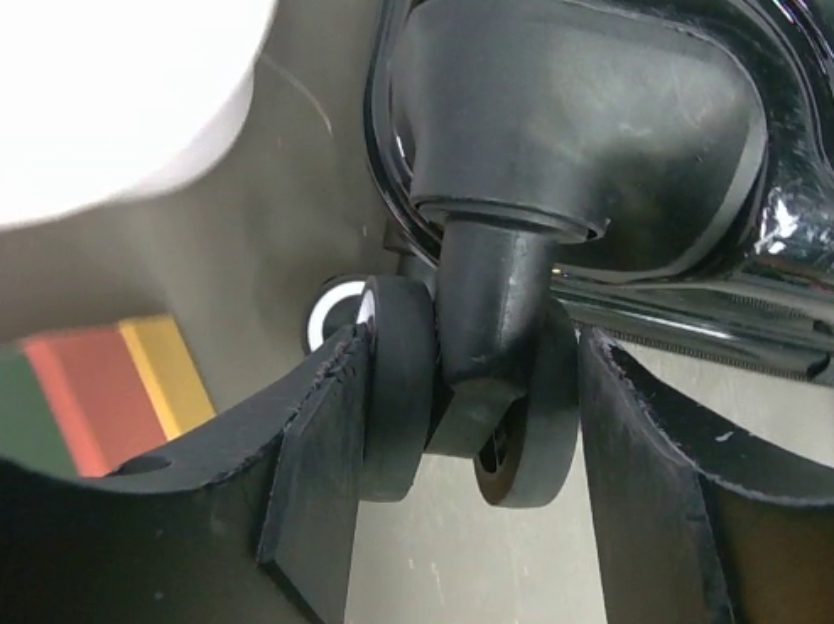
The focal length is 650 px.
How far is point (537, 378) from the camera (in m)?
0.134
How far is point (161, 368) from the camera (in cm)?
26.5
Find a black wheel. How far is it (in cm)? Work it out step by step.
Pixel: (520, 468)
Edges: (502, 505), (577, 352)
Size in pixels = √((577 - 502)² + (505 - 352)²) = 170 px
True size ≈ 3.6 cm
Depth = focal length · true size / size in pixels = 650 · 3.6 / 170 = 13.8 cm
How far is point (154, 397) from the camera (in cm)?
24.6
